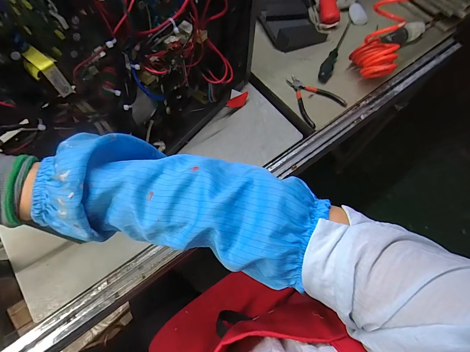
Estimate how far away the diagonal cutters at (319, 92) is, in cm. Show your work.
Endpoints: (286, 80), (346, 106)
True size ≈ 16.0 cm
Apparent size = √((346 - 286)² + (106 - 80)²) = 65 px
Focal length ≈ 260 px
Depth = focal length × true size / apparent size = 260 × 16.0 / 65 = 64.0 cm
